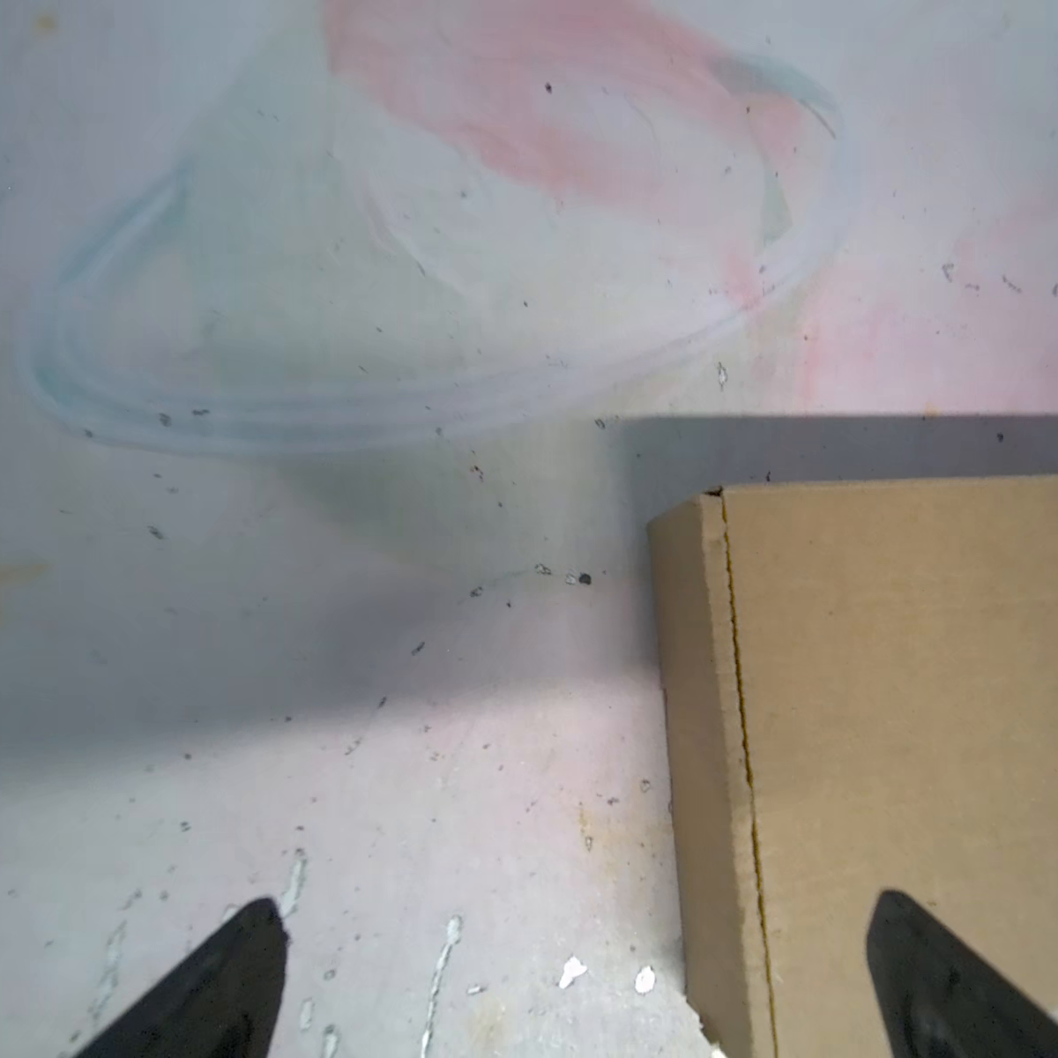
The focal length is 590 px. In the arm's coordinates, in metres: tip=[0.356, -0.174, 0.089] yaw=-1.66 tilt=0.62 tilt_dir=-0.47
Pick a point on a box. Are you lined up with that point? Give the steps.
Box: at (979, 703)
Going straight down, the gripper lands at: (492, 794)
Error right in the picture ~ 0.131 m
Error up in the picture ~ 0.024 m
Picture right, in the arm's axes = (cos(yaw), sin(yaw)) = (cos(-1.66), sin(-1.66)) = (-0.089, -0.996)
Picture up, in the arm's axes = (-sin(yaw), cos(yaw)) = (0.996, -0.089)
Move = error right * picture right + error up * picture up = 0.131 * (-0.089, -0.996) + 0.024 * (0.996, -0.089) = (0.012, -0.133) m
New position = tip + move = (0.356, -0.174) + (0.012, -0.133) = (0.368, -0.307) m
Distance to move = sqrt(0.012**2 + (-0.133)**2) = 0.134 m
Lined up (within 0.02 m)? 0.134 >= 0.02, so no
